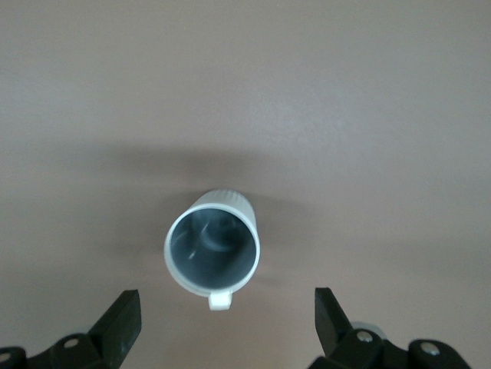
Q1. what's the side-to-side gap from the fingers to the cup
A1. left by 28 millimetres

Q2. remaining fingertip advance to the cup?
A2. 175 millimetres

